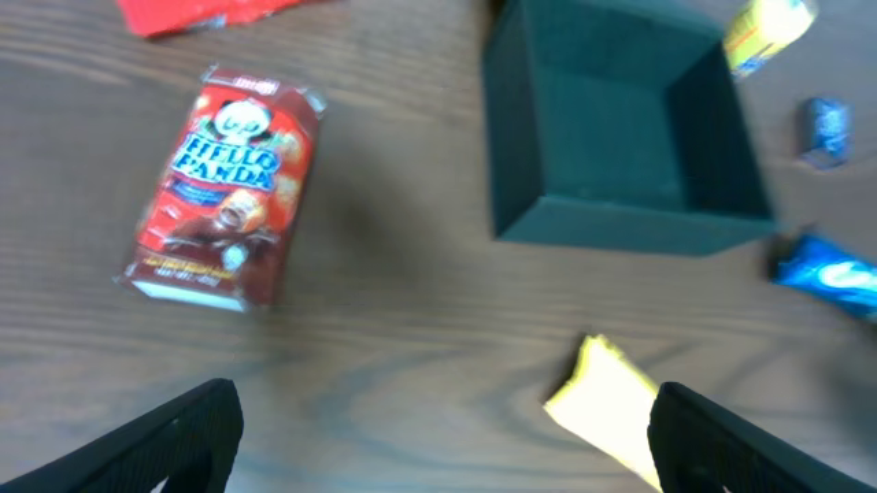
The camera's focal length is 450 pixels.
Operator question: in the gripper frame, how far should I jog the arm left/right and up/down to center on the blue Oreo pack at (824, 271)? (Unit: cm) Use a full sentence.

The gripper should go 33.1 cm to the right and 11.5 cm down.

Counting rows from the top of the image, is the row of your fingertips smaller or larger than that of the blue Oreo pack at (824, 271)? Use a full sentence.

The row number is larger for the fingertips.

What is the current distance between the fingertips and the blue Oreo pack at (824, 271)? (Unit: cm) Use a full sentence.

Right now, the blue Oreo pack at (824, 271) is 43.8 cm from the gripper tips.

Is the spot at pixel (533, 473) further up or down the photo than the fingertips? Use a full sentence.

The spot at pixel (533, 473) is further down in the photo.

